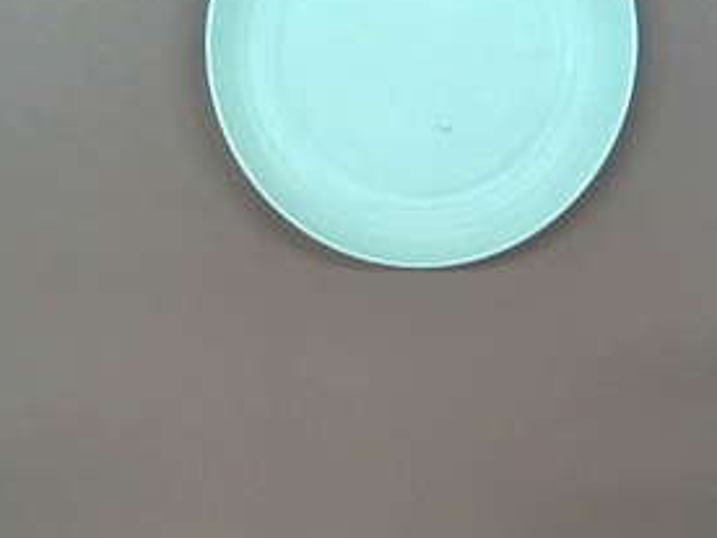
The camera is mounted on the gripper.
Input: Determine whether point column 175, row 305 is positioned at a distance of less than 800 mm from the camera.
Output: yes
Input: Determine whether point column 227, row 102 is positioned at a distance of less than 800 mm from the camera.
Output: yes
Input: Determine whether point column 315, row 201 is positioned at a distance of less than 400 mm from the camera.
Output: no
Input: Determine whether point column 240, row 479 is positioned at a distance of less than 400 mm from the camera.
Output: no
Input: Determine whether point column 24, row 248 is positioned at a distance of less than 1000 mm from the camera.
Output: yes
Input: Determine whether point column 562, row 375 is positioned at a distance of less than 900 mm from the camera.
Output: yes
